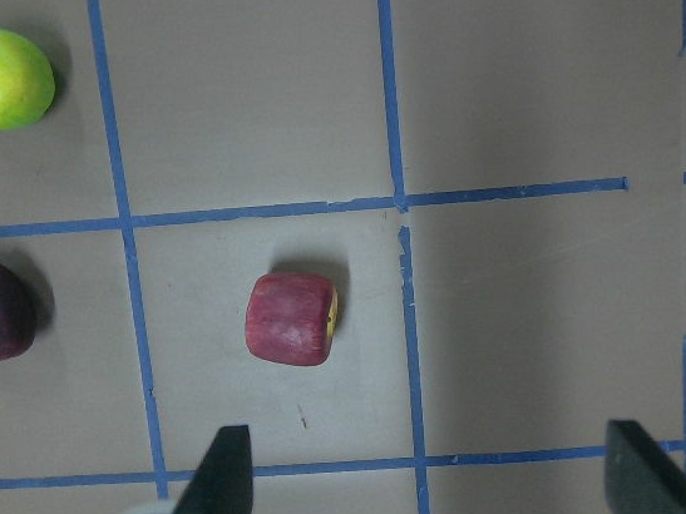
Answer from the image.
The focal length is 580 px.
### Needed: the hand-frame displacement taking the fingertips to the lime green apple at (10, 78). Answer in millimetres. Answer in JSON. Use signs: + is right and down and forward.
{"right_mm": -291, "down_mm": -137, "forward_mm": 289}

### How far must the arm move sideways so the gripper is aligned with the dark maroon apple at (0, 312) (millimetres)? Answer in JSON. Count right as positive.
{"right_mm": -323}

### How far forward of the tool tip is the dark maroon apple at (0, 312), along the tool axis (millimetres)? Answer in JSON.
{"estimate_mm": 305}

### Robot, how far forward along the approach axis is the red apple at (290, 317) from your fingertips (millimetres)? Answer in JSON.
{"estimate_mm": 280}

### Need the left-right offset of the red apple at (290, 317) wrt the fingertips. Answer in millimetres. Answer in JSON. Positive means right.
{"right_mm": -83}

